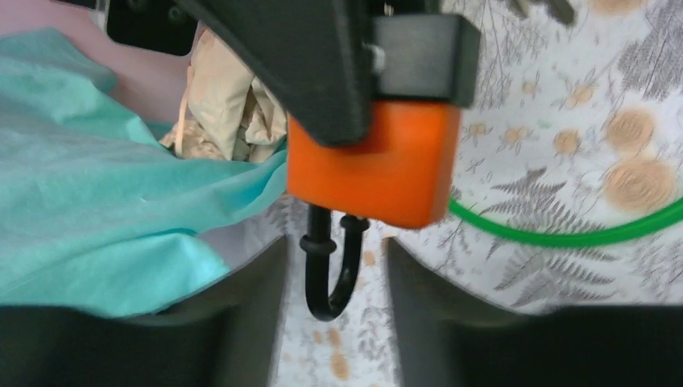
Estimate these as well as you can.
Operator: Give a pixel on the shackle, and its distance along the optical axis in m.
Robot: 326,302, 0.102 meters
